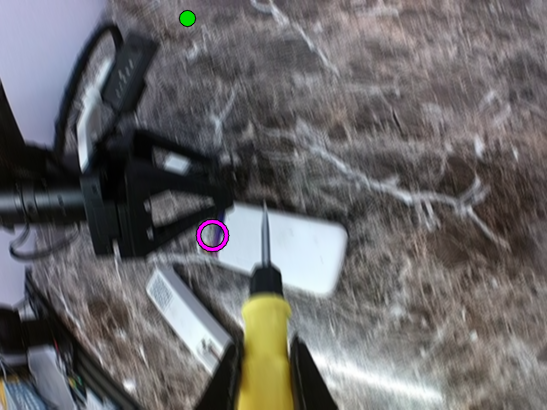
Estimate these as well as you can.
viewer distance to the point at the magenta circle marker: 25.9 cm
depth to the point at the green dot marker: 34.2 cm
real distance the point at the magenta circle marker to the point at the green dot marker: 30.7 cm
